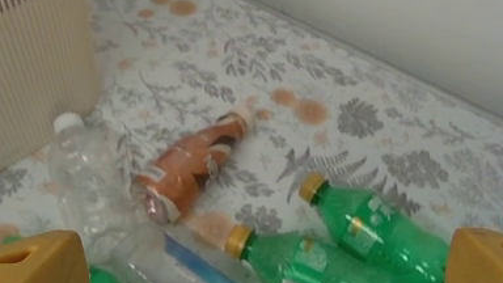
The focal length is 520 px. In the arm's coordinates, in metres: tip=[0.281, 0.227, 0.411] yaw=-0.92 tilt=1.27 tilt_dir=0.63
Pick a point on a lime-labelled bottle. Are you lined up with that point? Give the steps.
Lime-labelled bottle: at (376, 233)
Where the gripper would land if it went straight down: below the image
Gap right in the image ≈ 0.120 m
Gap up in the image ≈ 0.190 m
Image right, in the arm's axes = (cos(yaw), sin(yaw)) = (cos(-0.92), sin(-0.92)) = (0.606, -0.796)
Image up, in the arm's axes = (-sin(yaw), cos(yaw)) = (0.796, 0.606)
Move = gap right × image right + gap up × image up = 0.120 × (0.606, -0.796) + 0.190 × (0.796, 0.606) = (0.224, 0.020) m
New position = tip + move = (0.281, 0.227) + (0.224, 0.020) = (0.505, 0.247) m
Distance to move = √(0.224² + 0.020²) = 0.225 m
Lined up (within 0.02 m)? 0.225 ≥ 0.02, so no
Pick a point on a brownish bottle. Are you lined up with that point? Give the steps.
Brownish bottle: at (167, 188)
Where the gripper would land if it went straight down: below the image
Gap right in the image ≈ -0.075 m
Gap up in the image ≈ 0.232 m
Image right, in the arm's axes = (cos(yaw), sin(yaw)) = (cos(-0.92), sin(-0.92)) = (0.606, -0.796)
Image up, in the arm's axes = (-sin(yaw), cos(yaw)) = (0.796, 0.606)
Move = gap right × image right + gap up × image up = -0.075 × (0.606, -0.796) + 0.232 × (0.796, 0.606) = (0.139, 0.200) m
New position = tip + move = (0.281, 0.227) + (0.139, 0.200) = (0.420, 0.427) m
Distance to move = √(0.139² + 0.200²) = 0.244 m
Lined up (within 0.02 m)? 0.244 ≥ 0.02, so no
